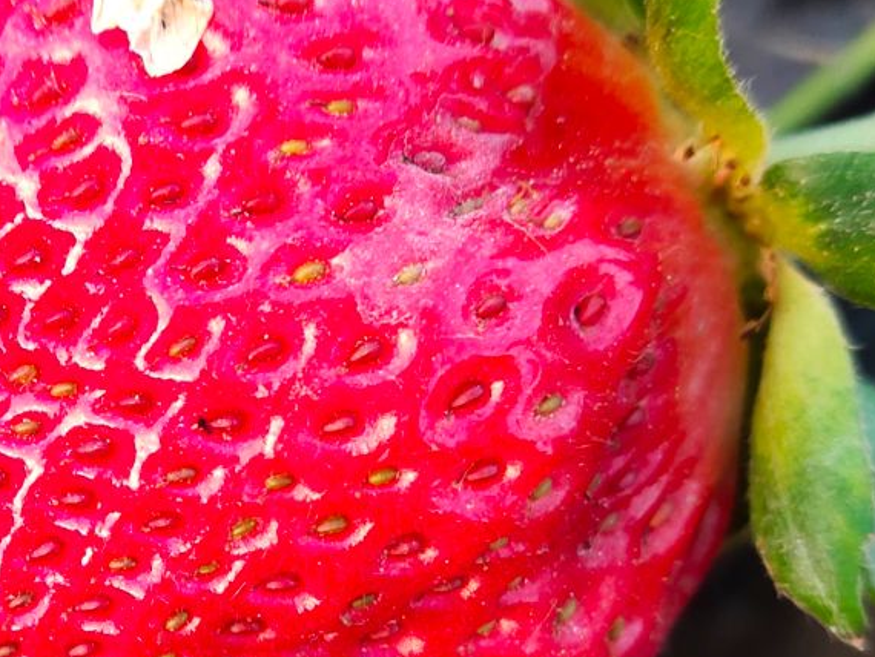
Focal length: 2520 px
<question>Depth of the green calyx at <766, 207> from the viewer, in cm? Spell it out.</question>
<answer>twelve centimetres</answer>
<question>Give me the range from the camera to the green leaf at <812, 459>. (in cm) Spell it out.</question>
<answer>twelve centimetres</answer>
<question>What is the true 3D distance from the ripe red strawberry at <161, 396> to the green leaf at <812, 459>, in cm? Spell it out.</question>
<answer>three centimetres</answer>
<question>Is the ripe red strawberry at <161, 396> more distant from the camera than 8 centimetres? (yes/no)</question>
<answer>yes</answer>
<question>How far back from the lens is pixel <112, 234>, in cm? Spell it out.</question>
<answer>twelve centimetres</answer>
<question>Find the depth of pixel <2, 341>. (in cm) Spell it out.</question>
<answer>twelve centimetres</answer>
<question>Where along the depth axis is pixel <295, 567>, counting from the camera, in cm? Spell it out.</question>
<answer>twelve centimetres</answer>
